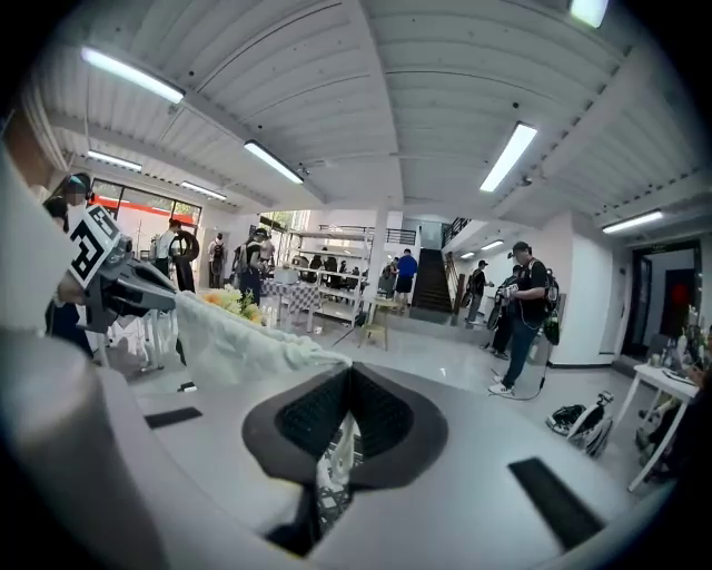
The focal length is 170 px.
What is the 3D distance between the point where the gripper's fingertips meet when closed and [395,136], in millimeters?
2268

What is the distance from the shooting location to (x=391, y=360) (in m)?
2.129

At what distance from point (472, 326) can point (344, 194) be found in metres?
4.243

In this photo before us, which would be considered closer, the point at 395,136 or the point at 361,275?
the point at 395,136

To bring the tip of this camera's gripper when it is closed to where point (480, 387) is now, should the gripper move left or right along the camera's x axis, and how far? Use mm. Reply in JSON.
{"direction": "right", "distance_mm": 1495}

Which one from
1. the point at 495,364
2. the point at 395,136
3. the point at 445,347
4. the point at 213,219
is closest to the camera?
the point at 395,136

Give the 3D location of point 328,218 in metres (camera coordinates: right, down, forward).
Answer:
(-0.821, -2.064, 5.336)

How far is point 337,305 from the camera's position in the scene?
3.971m

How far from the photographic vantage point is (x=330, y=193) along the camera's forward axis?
3.664 m

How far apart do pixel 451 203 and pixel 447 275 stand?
83.21 inches

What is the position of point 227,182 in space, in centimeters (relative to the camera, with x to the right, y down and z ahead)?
(-299.0, -235.2, 308.5)

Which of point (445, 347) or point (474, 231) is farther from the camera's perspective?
point (474, 231)

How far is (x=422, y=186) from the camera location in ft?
9.027

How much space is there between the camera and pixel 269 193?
3885 millimetres

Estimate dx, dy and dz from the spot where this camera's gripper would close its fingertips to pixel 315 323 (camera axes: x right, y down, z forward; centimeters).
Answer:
(-72.2, 75.7, 300.3)

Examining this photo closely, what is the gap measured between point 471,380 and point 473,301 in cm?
258.4

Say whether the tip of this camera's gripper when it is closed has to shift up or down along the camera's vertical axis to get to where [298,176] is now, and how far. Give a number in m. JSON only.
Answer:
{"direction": "up", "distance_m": 1.799}

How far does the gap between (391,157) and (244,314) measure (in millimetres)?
2463

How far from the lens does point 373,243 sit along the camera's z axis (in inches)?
142.45

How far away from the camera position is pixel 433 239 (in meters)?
4.656

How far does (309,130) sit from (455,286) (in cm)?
490.9

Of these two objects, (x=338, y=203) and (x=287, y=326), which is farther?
(x=338, y=203)

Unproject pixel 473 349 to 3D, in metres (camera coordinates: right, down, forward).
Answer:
(2.308, 1.311, 2.703)

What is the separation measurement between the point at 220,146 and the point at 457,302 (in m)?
6.365

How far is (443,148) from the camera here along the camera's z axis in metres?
1.706

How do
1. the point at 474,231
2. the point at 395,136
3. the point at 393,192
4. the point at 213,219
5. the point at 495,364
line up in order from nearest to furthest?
the point at 395,136 → the point at 495,364 → the point at 393,192 → the point at 474,231 → the point at 213,219

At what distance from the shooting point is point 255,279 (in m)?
2.277
